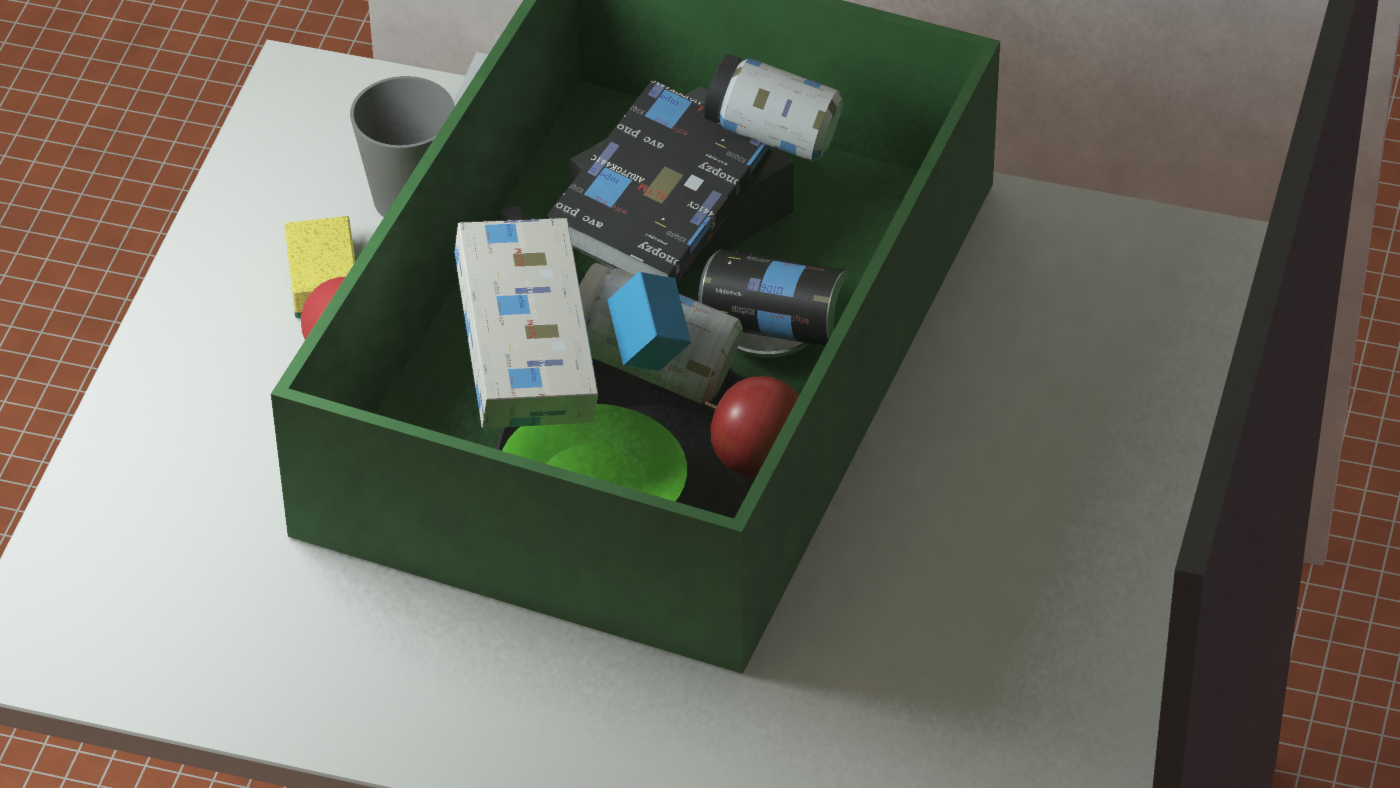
<question>Which is closer: the book @ x=659, y=186, the surface at x=32, y=9?
A. the surface at x=32, y=9 B. the book @ x=659, y=186</question>
<answer>B.</answer>
<question>Along the viewing direction, how far away is the block @ x=649, y=321?
A. 1.90 m B. 3.52 m</question>
<answer>B.</answer>
<question>Using depth, how far is the book @ x=659, y=186 from the surface at x=654, y=616?
A. 0.78 m B. 0.43 m C. 0.23 m</question>
<answer>B.</answer>
